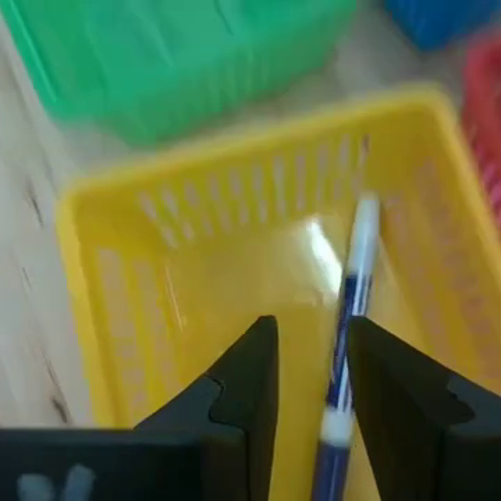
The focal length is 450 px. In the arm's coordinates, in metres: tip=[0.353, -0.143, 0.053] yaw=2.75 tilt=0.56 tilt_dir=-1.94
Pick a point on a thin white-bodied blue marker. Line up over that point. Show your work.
Thin white-bodied blue marker: pixel (354, 295)
Spot straight below the gripper: (299, 336)
Error right in the image ≈ 0.020 m
Error up in the image ≈ 0.015 m
Image right, in the arm's axes = (cos(yaw), sin(yaw)) = (cos(2.75), sin(2.75)) = (-0.924, 0.382)
Image up, in the arm's axes = (-sin(yaw), cos(yaw)) = (-0.382, -0.924)
Move = error right × image right + error up × image up = 0.020 × (-0.924, 0.382) + 0.015 × (-0.382, -0.924) = (-0.024, -0.006) m
Target = tip + move = (0.353, -0.143) + (-0.024, -0.006) = (0.329, -0.149) m
Distance to move = √((-0.024)² + (-0.006)²) = 0.025 m
Lined up before moving (within 0.02 m)? 0.025 ≥ 0.02, so no
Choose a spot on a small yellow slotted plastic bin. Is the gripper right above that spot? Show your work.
Small yellow slotted plastic bin: pixel (295, 265)
Spot straight below the gripper: (299, 336)
Error right in the image ≈ 0.000 m
Error up in the image ≈ 0.027 m
Image right, in the arm's axes = (cos(yaw), sin(yaw)) = (cos(2.75), sin(2.75)) = (-0.924, 0.382)
Image up, in the arm's axes = (-sin(yaw), cos(yaw)) = (-0.382, -0.924)
Move = error right × image right + error up × image up = 0.000 × (-0.924, 0.382) + 0.027 × (-0.382, -0.924) = (-0.010, -0.025) m
Target = tip + move = (0.353, -0.143) + (-0.010, -0.025) = (0.343, -0.168) m
Distance to move = √((-0.010)² + (-0.025)²) = 0.027 m
Lined up (within 0.02 m)? 0.027 ≥ 0.02, so no
